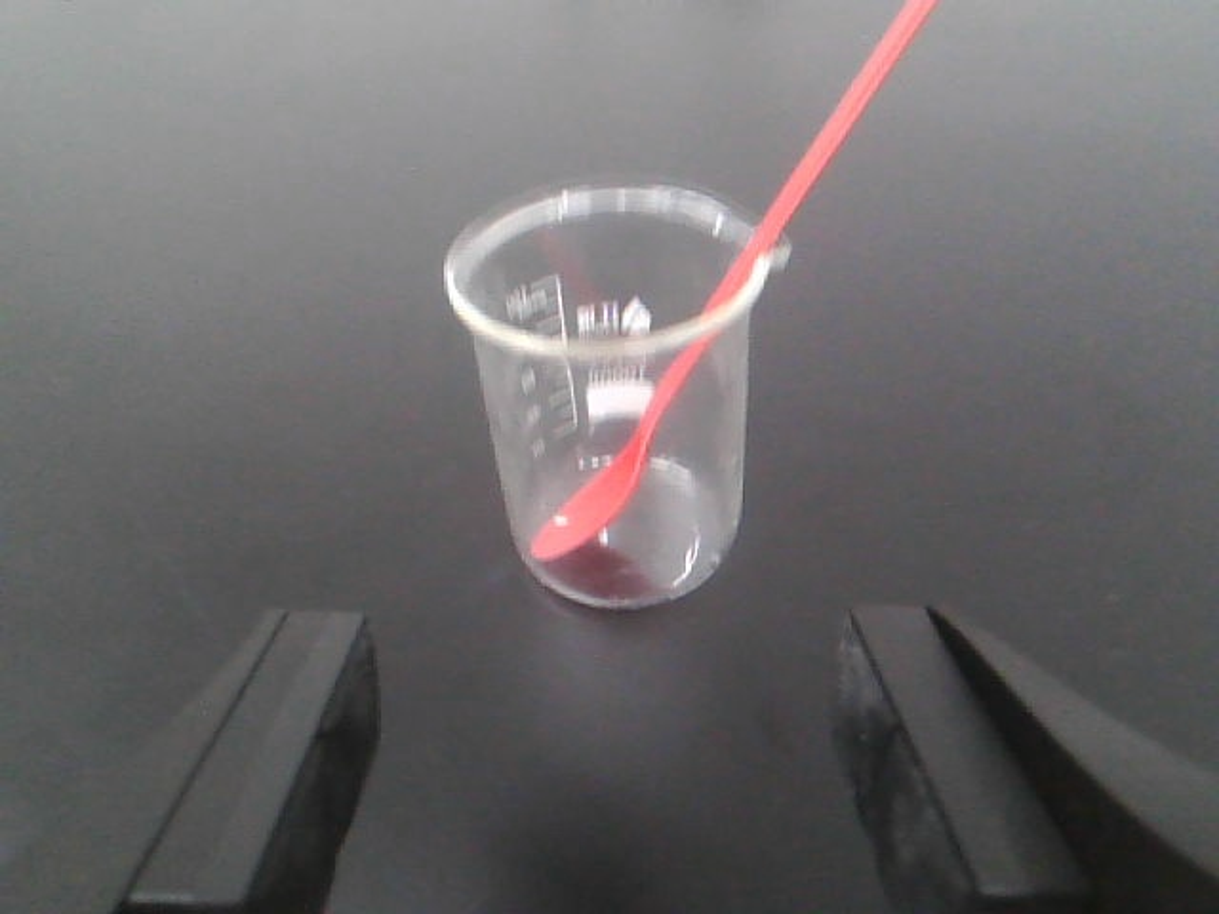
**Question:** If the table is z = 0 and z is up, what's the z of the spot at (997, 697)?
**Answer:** approximately 3.5 in

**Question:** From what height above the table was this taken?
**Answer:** approximately 6.6 in

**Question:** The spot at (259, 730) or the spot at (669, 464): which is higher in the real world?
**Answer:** the spot at (259, 730)

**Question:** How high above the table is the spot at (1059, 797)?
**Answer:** approximately 3.7 in

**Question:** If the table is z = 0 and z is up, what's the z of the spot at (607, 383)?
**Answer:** approximately 2.2 in

